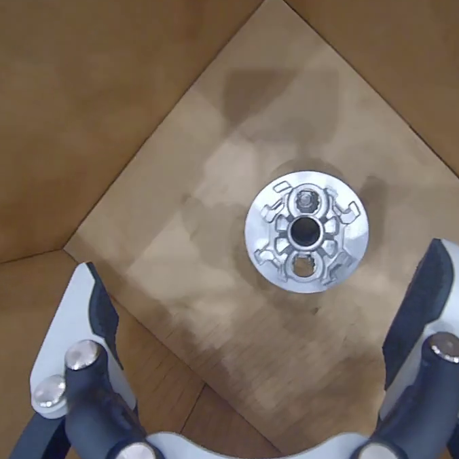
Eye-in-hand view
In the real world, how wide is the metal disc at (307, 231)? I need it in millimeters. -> 58
